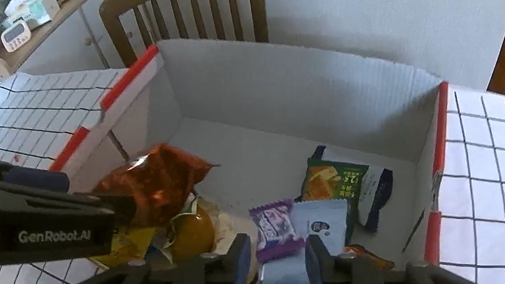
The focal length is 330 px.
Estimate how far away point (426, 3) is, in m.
0.89
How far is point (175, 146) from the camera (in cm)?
36.1
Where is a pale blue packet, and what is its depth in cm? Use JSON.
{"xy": [282, 282], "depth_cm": 17.4}
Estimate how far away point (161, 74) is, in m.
0.32
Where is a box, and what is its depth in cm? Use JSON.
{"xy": [252, 107], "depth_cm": 33.6}
